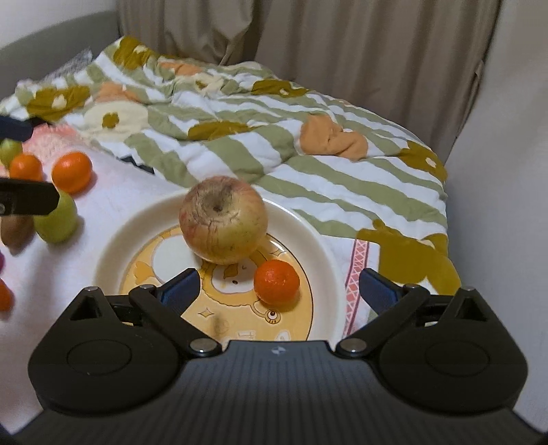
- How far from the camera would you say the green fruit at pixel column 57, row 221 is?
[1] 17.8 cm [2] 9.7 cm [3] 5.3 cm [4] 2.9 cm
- [1]
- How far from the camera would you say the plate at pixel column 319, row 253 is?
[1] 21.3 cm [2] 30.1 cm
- [1]
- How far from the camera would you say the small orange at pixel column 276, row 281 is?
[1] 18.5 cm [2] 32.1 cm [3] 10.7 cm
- [1]
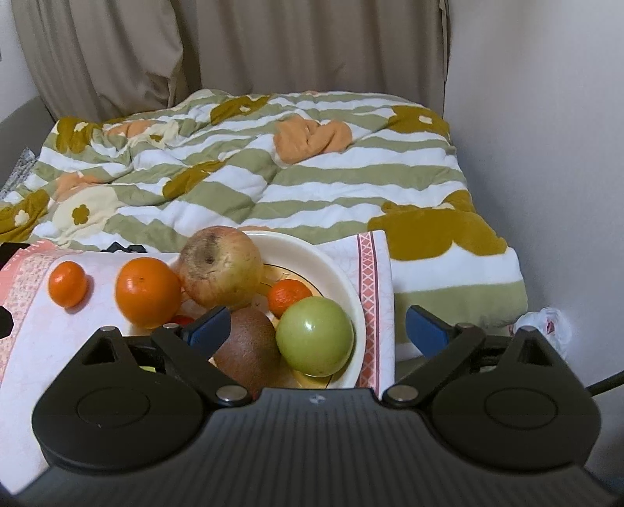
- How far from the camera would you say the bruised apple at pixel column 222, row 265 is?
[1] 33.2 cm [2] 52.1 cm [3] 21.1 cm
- [3]
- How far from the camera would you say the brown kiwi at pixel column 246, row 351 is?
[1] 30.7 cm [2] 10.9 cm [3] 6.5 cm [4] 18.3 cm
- [4]
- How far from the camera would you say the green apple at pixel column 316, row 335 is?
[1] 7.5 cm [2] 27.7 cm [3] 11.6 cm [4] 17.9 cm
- [4]
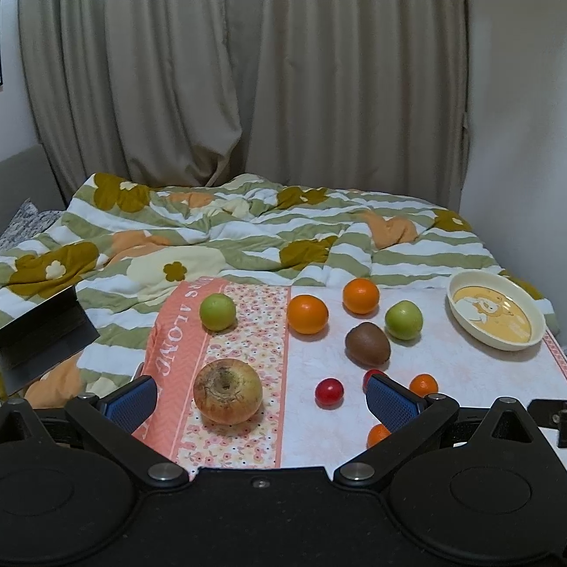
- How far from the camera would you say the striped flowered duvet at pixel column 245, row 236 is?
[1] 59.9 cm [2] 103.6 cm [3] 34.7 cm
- [2]
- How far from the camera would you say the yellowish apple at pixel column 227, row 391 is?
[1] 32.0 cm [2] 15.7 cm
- [1]
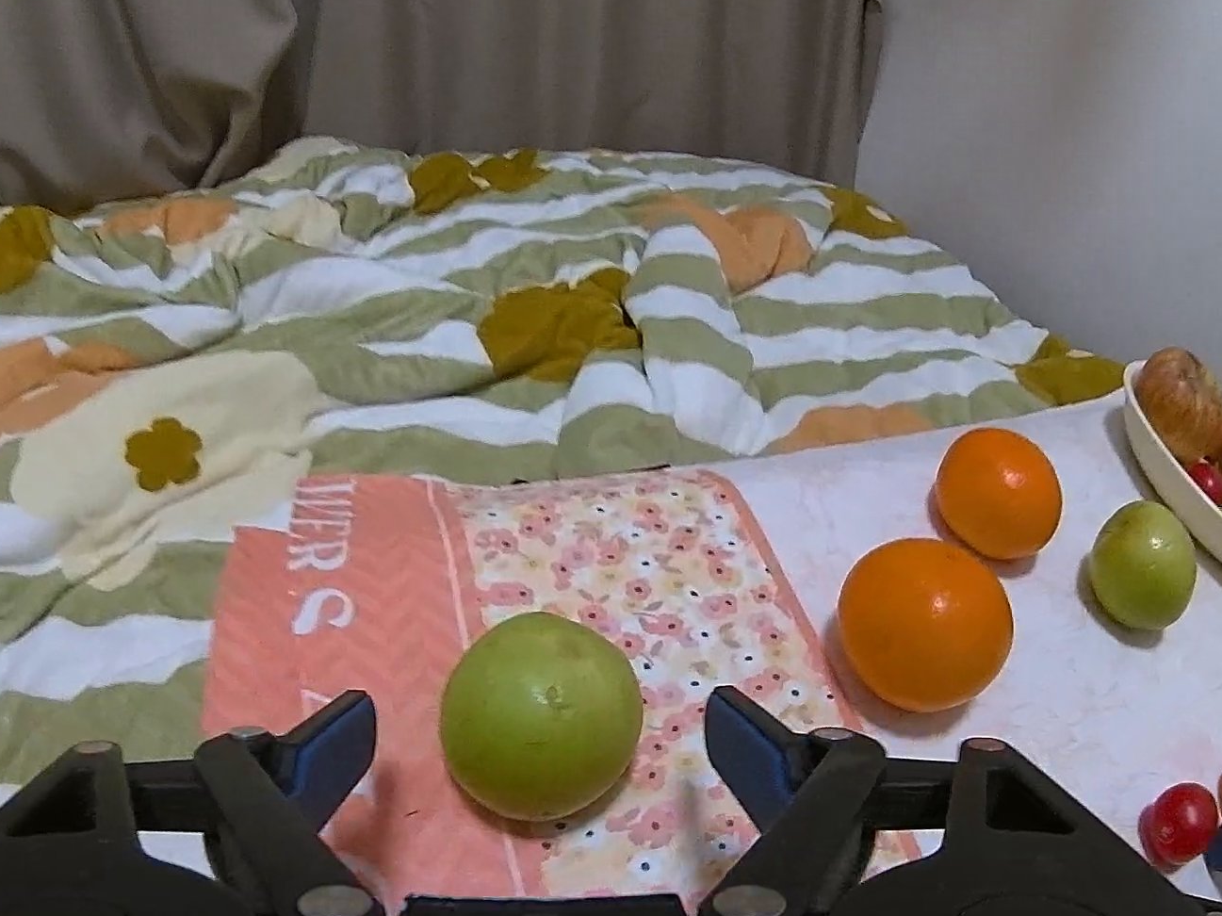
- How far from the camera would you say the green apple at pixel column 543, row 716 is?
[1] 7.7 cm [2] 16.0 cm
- [2]
